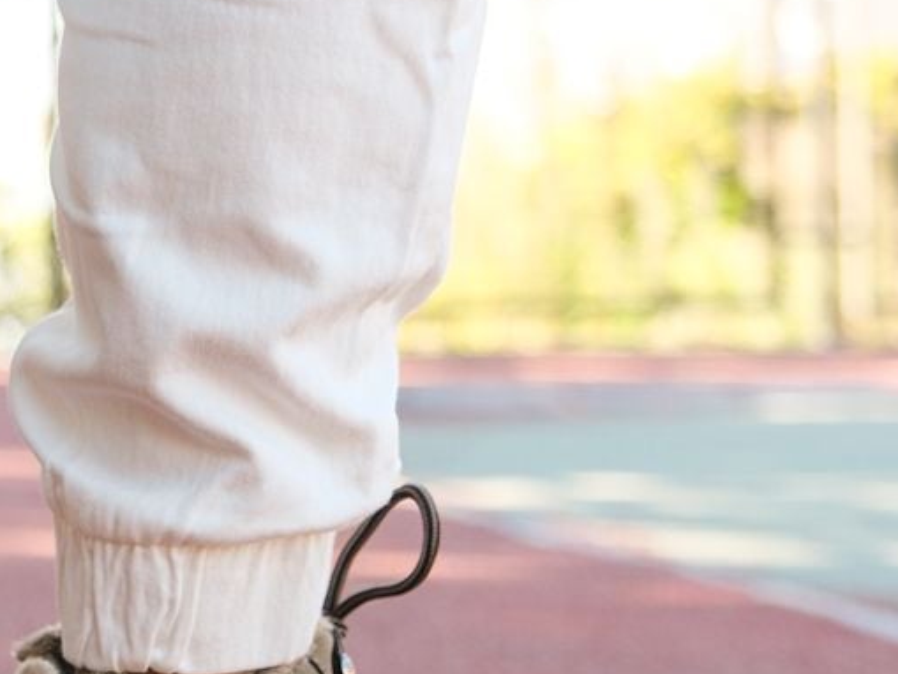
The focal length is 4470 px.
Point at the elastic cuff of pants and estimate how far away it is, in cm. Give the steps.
Position in the image: (189, 600)
Edges: (60, 607), (327, 593)
Apparent size = √((327 - 60)² + (607 - 593)²) = 267 px
Real size ≈ 7.4 cm
Depth = focal length × real size / apparent size = 4470 × 7.4 / 267 = 123.9 cm
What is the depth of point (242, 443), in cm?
121.5
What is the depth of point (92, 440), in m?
1.239
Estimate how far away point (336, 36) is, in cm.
121.6
